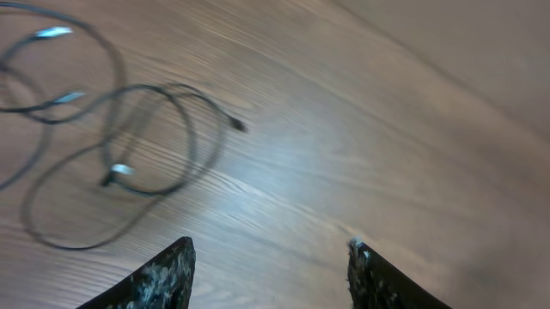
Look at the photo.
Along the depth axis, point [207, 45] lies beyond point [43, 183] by 80 mm.
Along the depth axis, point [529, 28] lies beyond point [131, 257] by 293 mm.
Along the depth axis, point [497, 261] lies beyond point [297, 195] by 118 mm.
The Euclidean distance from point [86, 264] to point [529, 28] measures 1043 mm.
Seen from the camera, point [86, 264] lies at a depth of 374 mm.
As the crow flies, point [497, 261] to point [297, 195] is 478 mm.
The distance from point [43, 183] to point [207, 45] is 304 mm.
